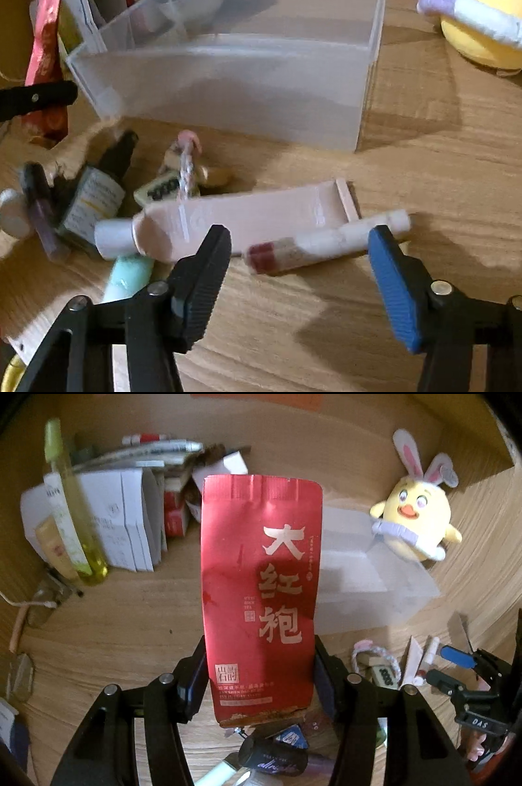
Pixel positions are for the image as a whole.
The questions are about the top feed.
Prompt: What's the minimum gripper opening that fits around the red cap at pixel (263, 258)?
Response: 0.6 inches.

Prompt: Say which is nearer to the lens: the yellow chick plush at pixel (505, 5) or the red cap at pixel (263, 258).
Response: The red cap.

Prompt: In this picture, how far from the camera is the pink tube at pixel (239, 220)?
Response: 5.7 inches.

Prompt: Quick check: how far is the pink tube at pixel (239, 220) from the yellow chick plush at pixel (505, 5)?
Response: 9.8 inches.

